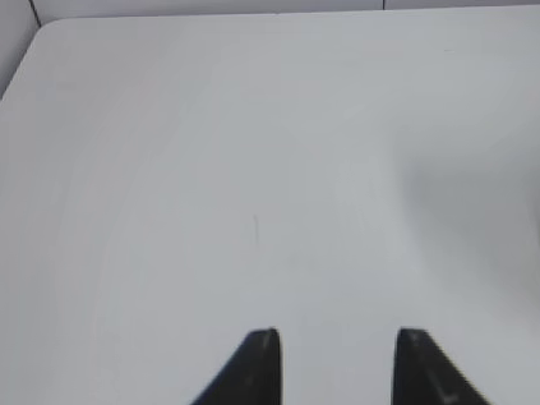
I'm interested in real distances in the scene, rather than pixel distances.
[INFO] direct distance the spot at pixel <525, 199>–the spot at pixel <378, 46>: 238mm
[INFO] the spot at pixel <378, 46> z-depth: 631mm
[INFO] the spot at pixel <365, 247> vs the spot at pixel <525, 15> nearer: the spot at pixel <365, 247>
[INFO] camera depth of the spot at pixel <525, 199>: 474mm
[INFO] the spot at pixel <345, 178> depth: 494mm
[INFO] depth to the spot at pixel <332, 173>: 498mm
